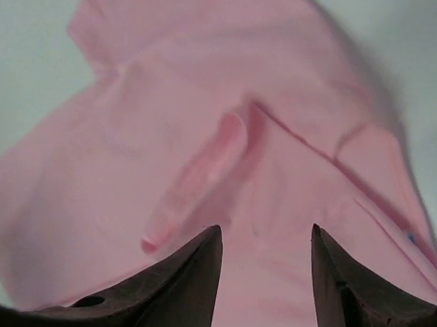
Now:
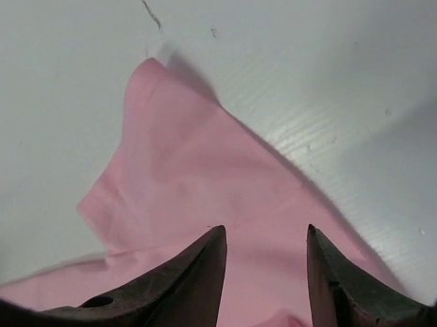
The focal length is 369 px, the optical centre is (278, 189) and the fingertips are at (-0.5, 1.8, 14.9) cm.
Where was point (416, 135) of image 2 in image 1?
out of view
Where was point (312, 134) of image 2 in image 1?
out of view
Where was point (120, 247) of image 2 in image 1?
[105, 64]
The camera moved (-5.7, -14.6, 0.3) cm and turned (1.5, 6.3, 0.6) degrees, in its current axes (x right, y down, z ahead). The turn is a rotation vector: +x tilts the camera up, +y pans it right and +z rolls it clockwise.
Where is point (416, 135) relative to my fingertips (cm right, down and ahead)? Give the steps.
Same point in image 1: out of view, so can't triangulate
Estimated depth ≈ 20.3 cm
Right of the camera = (x - centre x) * depth / focal length = (416 - 278) * 20.3 / 369 = 7.6 cm
Down from the camera = (y - centre y) * depth / focal length = (135 - 189) * 20.3 / 369 = -3.0 cm
From the fingertips = (right, down, depth) - fingertips = (7.6, -3.0, 20.3) - (-0.5, 1.8, 14.9) = (8.1, -4.8, 5.4) cm
Between the fingers? no
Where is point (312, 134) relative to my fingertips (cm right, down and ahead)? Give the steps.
Same point in image 1: out of view, so can't triangulate
Estimated depth ≈ 22.3 cm
Right of the camera = (x - centre x) * depth / focal length = (312 - 278) * 22.3 / 369 = 2.1 cm
Down from the camera = (y - centre y) * depth / focal length = (134 - 189) * 22.3 / 369 = -3.3 cm
From the fingertips = (right, down, depth) - fingertips = (2.1, -3.3, 22.3) - (-0.5, 1.8, 14.9) = (2.6, -5.1, 7.4) cm
Between the fingers? no
